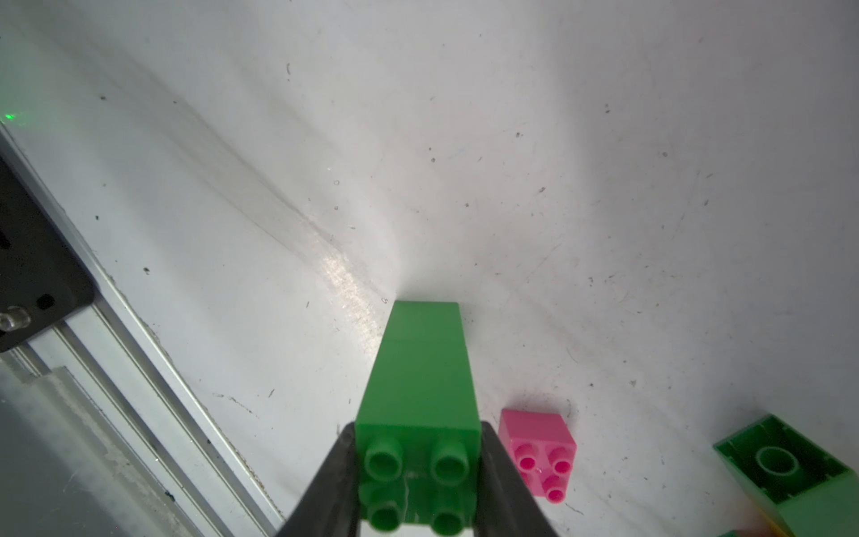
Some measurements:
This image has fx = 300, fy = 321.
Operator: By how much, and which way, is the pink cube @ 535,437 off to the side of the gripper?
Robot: Right: 5.4 centimeters.
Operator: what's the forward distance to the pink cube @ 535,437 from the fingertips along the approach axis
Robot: Roughly 3.2 centimeters.
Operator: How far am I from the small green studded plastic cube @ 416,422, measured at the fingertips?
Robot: Roughly 2.5 centimeters.
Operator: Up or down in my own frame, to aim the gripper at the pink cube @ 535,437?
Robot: Down.
